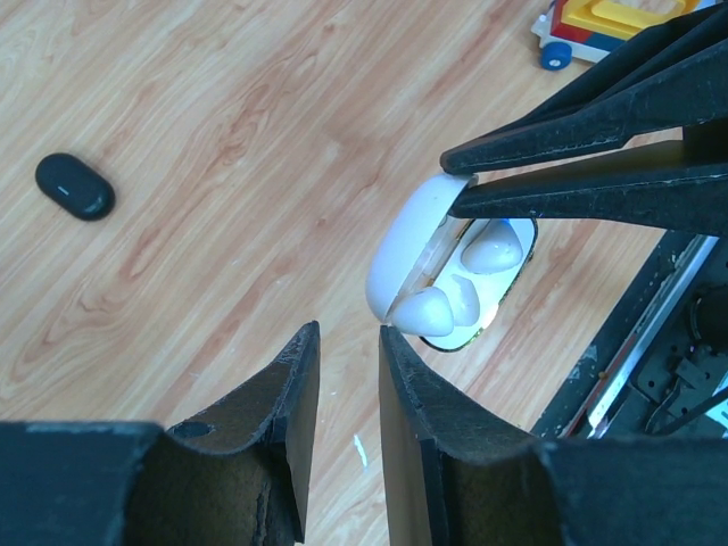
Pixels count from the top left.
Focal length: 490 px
Relative to the camera, point (143, 400) sits at a depth of 40.0cm.
Relative to the camera, point (274, 400) sits at a depth of 8.8cm.
Relative to the camera, point (7, 364) sits at a depth of 38.8cm.
Relative to the camera, point (619, 54) sits at a depth of 14.5cm.
Relative to the camera, point (60, 509) sits at a depth of 3.0cm.
Relative to the camera, point (621, 299) sits at a depth of 46.6cm.
The camera is separated from point (645, 69) by 12.6cm.
